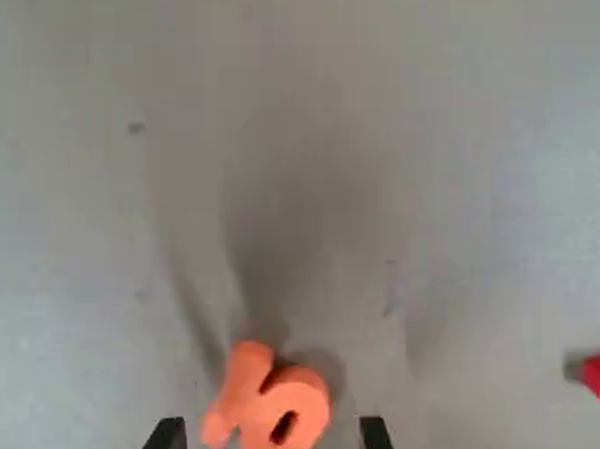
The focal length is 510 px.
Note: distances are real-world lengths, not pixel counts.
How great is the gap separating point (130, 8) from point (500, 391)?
177mm

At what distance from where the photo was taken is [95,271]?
17.0 cm

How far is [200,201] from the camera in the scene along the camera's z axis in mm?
166

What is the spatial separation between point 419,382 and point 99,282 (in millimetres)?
117

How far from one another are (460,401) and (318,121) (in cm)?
11.1

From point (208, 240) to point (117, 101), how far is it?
2.02 inches

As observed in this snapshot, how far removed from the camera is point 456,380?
0.586 feet

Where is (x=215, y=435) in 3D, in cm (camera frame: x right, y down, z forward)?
(-2.9, 7.2, 17.0)

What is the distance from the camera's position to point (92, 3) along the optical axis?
15.5cm

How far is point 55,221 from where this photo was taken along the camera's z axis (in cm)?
16.7

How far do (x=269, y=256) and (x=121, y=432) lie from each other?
0.087 meters

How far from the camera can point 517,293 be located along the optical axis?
6.79 inches

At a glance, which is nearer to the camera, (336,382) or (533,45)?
(533,45)

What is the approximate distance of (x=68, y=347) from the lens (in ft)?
0.576

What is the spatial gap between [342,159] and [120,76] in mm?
73

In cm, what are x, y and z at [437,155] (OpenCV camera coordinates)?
(4.4, -2.2, 16.3)

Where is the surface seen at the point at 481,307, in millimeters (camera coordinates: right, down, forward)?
(63, 29, 173)

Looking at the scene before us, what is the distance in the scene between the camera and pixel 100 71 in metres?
0.158

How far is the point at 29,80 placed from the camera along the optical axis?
15.9 centimetres
